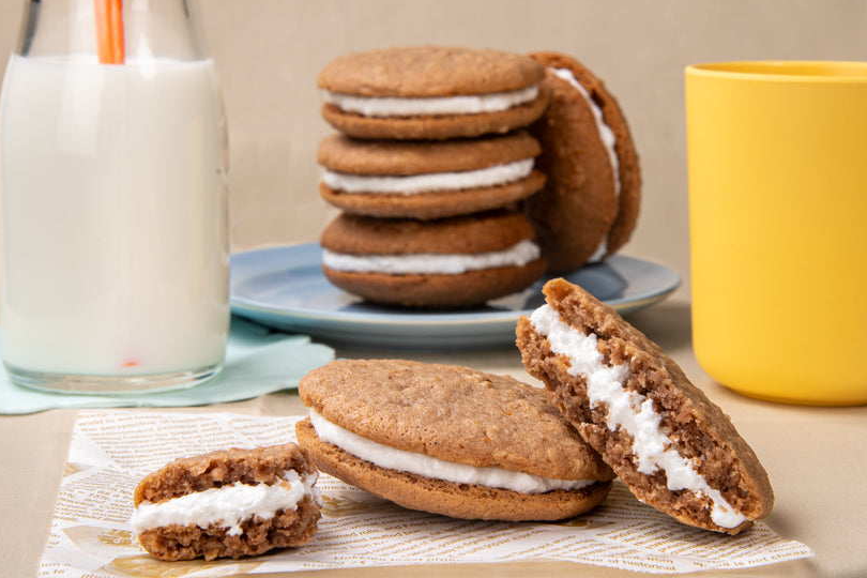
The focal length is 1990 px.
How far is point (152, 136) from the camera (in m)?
0.558
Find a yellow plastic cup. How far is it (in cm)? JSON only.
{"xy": [821, 225], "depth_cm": 55.5}
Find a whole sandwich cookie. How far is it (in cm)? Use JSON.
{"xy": [449, 440], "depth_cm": 46.6}
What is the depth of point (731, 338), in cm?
57.2
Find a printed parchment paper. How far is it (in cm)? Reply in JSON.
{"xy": [345, 518], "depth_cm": 47.8}
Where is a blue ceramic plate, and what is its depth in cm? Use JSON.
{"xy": [378, 325], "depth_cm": 60.9}
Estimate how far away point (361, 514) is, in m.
0.481
